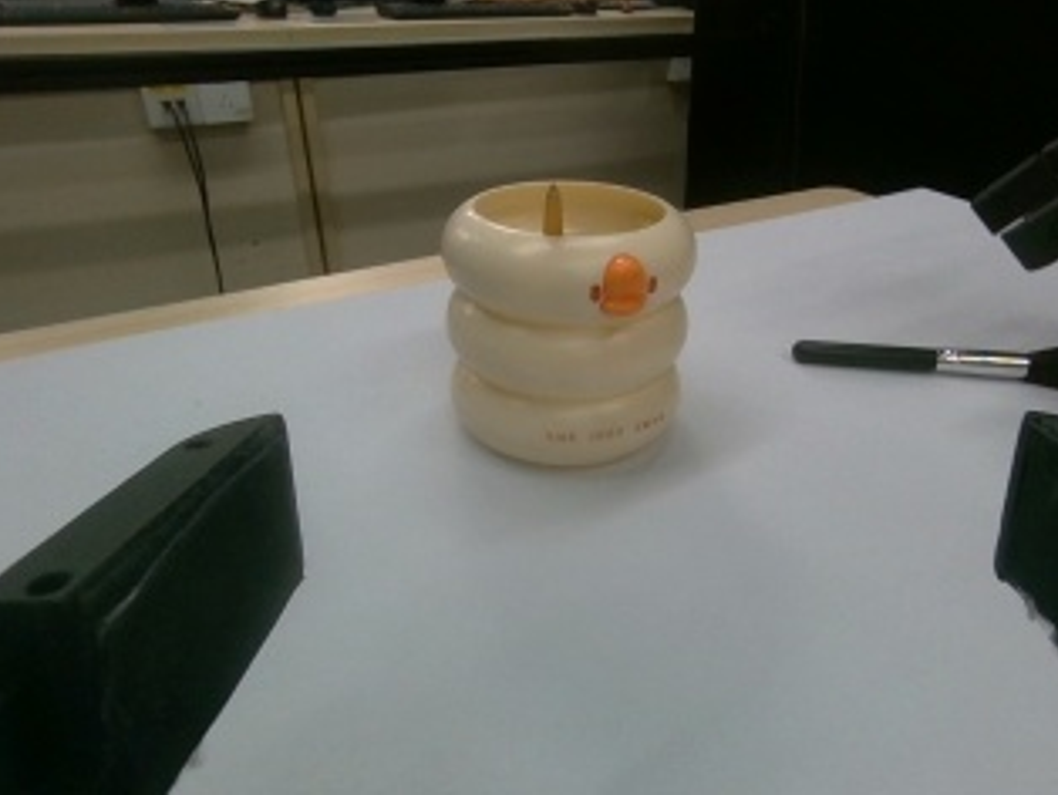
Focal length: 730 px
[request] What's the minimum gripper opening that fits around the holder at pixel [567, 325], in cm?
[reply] 9.5 cm
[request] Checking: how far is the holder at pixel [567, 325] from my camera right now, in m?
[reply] 0.269 m
